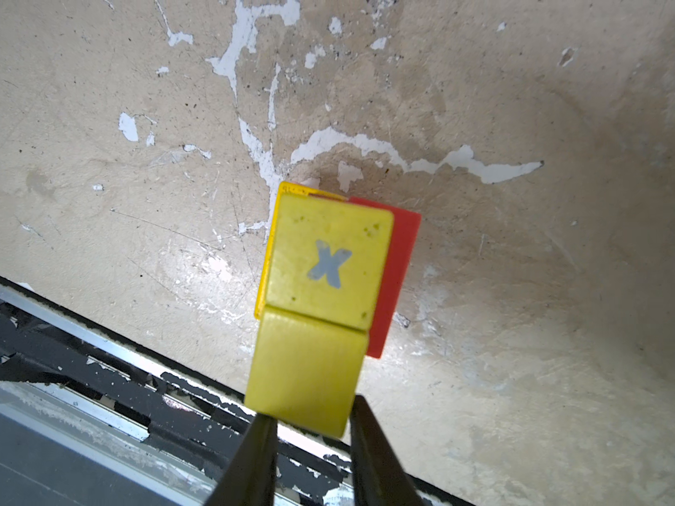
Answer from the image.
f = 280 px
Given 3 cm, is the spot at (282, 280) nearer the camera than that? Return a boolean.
False

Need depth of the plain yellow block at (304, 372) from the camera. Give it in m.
Around 0.077 m.

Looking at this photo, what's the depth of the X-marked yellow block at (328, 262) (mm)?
Around 73 mm.

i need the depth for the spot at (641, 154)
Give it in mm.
Around 172 mm.

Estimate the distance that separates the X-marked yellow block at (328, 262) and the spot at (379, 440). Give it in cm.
Around 4.6 cm.

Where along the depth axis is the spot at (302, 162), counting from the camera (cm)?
Around 17.2 cm.

